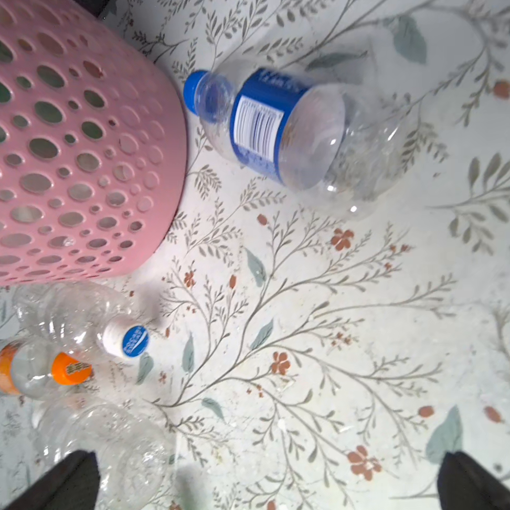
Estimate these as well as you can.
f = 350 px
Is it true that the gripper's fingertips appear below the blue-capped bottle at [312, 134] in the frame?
yes
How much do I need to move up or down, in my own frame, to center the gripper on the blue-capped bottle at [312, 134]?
2.6 inches up
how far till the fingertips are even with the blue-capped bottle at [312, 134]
4.8 inches
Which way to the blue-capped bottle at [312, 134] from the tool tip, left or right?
right
